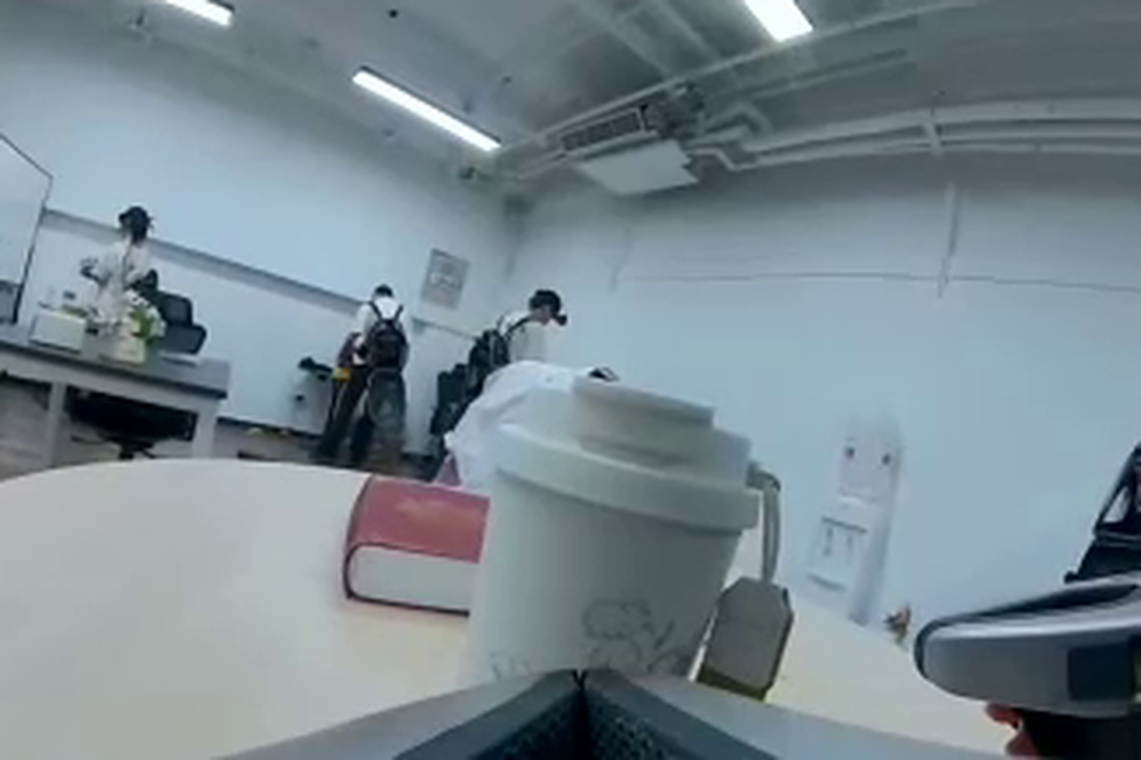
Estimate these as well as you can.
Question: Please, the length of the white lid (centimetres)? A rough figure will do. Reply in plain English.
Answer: My estimate is 7 cm.

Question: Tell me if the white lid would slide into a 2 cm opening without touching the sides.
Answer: No

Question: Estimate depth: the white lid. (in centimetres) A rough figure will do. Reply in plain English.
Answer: The depth is 14 cm.

